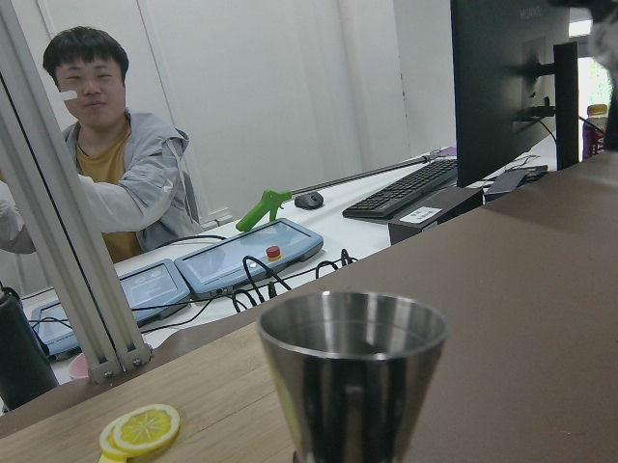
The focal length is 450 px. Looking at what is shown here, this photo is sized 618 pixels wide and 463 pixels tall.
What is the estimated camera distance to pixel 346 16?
7.621 ft

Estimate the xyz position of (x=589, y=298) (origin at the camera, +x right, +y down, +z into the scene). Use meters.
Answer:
(0.308, 0.071, 0.494)

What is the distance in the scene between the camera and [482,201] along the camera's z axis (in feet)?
3.23

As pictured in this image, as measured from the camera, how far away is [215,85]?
95.99 inches

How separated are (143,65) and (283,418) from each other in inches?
88.46

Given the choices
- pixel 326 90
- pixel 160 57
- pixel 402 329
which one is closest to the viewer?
pixel 402 329

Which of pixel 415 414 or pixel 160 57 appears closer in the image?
pixel 415 414

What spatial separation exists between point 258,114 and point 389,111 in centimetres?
76.3

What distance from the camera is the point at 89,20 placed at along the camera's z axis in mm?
2082

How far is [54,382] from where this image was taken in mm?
664

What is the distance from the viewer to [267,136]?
2.65m

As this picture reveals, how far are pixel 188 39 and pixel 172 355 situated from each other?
216.9cm

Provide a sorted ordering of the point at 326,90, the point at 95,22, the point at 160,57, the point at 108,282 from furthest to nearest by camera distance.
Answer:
the point at 326,90
the point at 160,57
the point at 95,22
the point at 108,282

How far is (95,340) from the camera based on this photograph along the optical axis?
502mm

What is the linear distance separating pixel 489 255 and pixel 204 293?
1.720 feet

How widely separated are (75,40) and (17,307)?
0.71m

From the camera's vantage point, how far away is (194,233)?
4.316 ft

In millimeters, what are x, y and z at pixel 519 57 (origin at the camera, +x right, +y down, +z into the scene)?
(398, -337, 852)

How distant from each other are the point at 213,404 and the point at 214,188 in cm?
222.6

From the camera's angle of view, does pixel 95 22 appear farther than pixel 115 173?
Yes

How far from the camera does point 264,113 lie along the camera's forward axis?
2.61 m

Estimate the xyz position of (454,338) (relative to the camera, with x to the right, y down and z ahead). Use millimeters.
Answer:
(153, 110, 476)

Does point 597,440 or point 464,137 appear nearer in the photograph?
point 597,440
